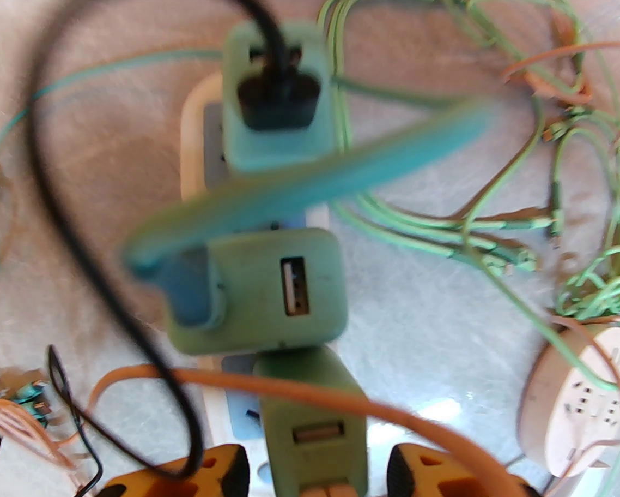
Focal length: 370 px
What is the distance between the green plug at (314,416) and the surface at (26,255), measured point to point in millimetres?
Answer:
About 153 mm.
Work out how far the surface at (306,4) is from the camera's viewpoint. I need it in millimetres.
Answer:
About 158 mm from the camera.
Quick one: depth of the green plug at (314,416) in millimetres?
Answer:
Roughly 78 mm from the viewpoint.
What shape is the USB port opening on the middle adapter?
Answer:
It is a narrow rectangle.
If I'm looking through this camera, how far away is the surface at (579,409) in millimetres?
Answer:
It's about 148 mm away.
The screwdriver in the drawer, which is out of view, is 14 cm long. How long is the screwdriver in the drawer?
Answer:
The screwdriver in the drawer is 14 cm long.
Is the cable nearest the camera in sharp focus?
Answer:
No, it's blurry.
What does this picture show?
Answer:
A close view from above of a power strip with chargers plugged into it, surrounded by tangled green, orange and black cables on a pale surface.
